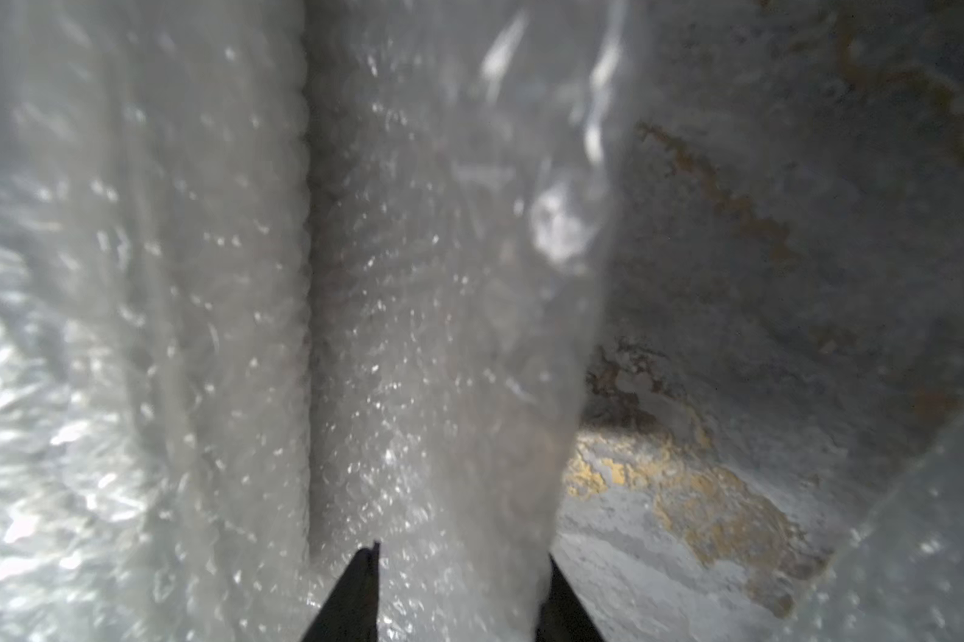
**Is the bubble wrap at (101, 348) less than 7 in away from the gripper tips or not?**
Yes.

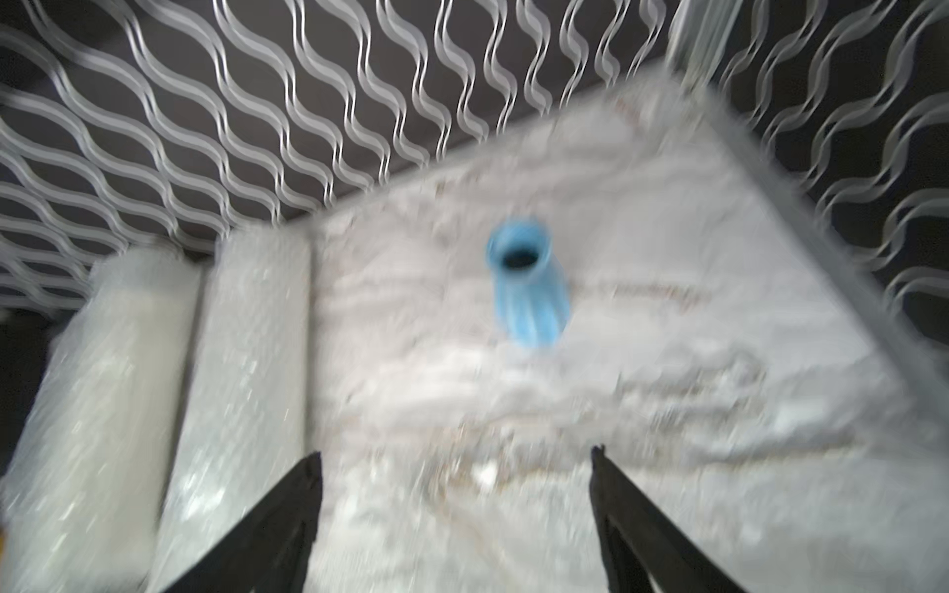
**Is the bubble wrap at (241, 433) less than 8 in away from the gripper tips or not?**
No.

